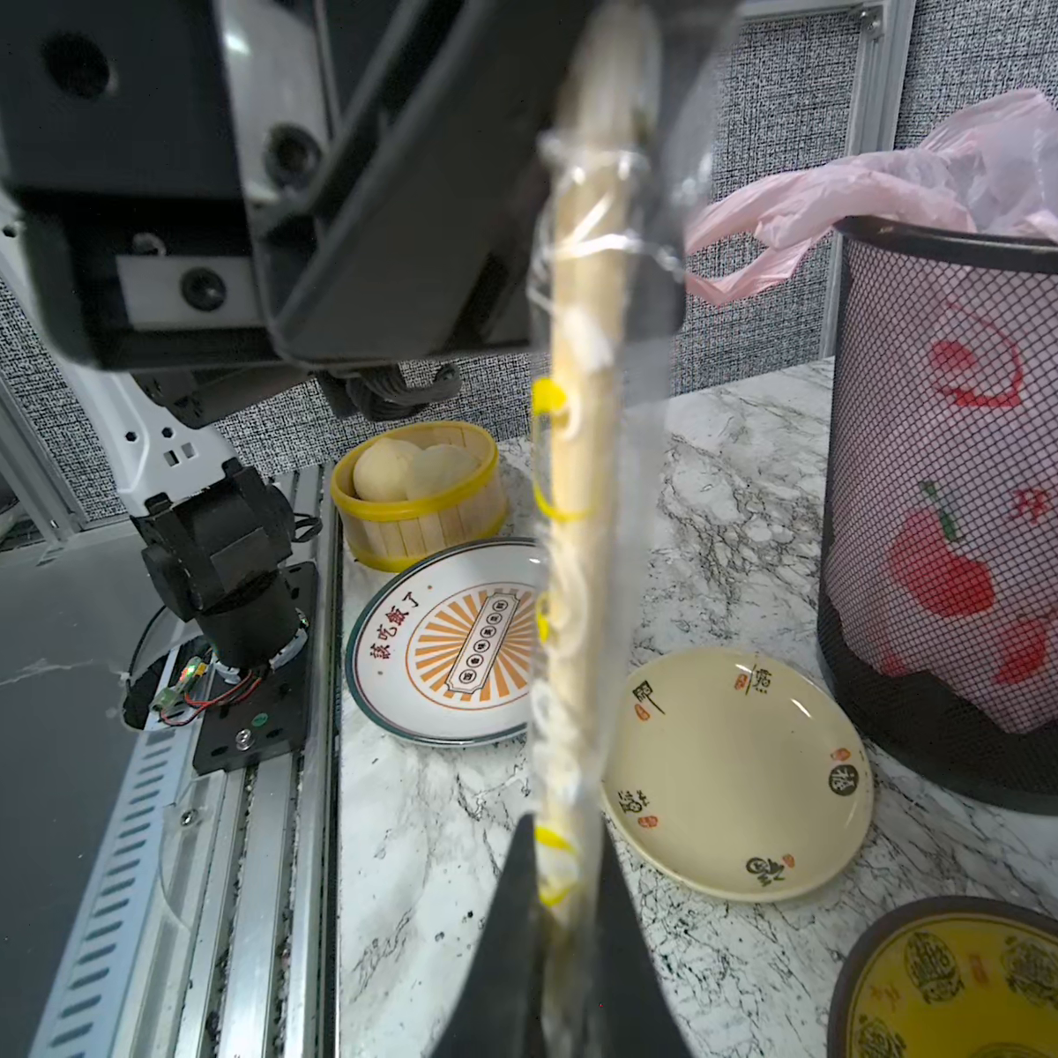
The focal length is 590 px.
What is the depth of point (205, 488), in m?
0.386
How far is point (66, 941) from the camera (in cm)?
31.9
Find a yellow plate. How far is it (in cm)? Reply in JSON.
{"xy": [968, 979], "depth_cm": 25.6}
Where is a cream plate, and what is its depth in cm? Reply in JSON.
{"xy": [739, 777], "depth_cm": 34.9}
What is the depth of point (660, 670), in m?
0.404
